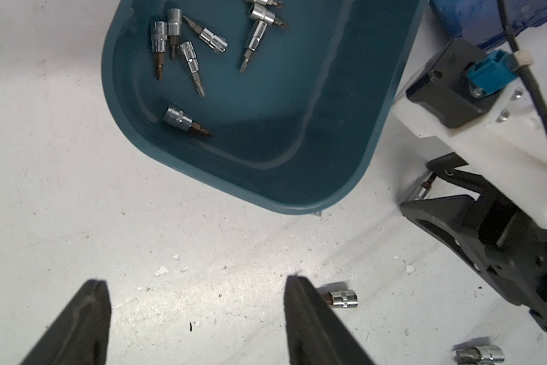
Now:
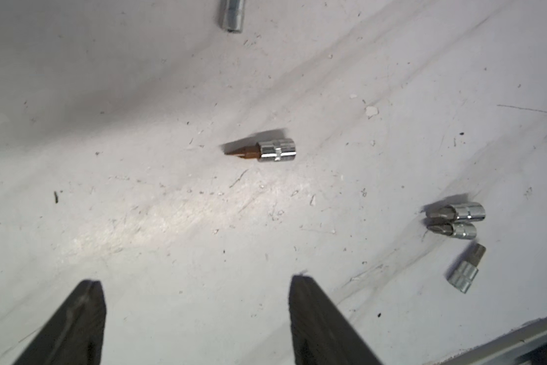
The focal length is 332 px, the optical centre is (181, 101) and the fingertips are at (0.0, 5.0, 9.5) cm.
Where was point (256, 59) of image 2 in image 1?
[328, 231]
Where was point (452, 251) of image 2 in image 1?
out of view
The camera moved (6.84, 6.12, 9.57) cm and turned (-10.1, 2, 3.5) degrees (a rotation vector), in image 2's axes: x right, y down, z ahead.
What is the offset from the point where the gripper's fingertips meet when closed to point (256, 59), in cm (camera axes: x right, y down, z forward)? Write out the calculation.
In image 1: (328, 231)
Lens distortion: small, but non-square pixels can throw off triangulation
Depth: about 17.7 cm
Right of the camera = (x - centre x) * depth / focal length = (256 - 181) * 17.7 / 332 = 4.0 cm
Down from the camera = (y - centre y) * depth / focal length = (59 - 101) * 17.7 / 332 = -2.2 cm
Offset = (right, down, depth) - fingertips = (4.0, -2.2, 17.7) - (0.0, 5.0, 9.5) = (4.0, -7.2, 8.2) cm
Is that point where the fingertips would close? no
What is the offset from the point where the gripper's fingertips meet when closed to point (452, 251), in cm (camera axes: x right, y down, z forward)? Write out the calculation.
In image 1: out of view, so can't triangulate
Depth: about 22.8 cm
Right of the camera: about 18.6 cm
Down from the camera: about 9.7 cm
Offset = (right, down, depth) - fingertips = (18.6, 9.7, 22.8) - (0.0, 5.0, 9.5) = (18.6, 4.7, 13.3) cm
Is that point where the fingertips would close? no
